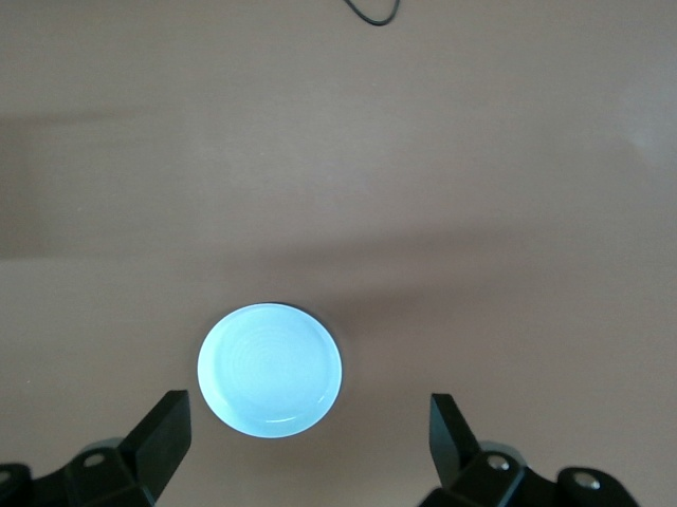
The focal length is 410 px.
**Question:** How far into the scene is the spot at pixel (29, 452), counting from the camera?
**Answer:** 55.2 cm

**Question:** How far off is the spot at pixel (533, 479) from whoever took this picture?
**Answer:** 10.5 cm

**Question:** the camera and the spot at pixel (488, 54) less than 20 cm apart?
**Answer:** no

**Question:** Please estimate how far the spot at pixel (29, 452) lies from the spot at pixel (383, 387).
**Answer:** 48.9 cm

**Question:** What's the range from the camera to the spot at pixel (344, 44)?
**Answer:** 48.0 cm

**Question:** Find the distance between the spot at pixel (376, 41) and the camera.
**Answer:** 48.0 cm

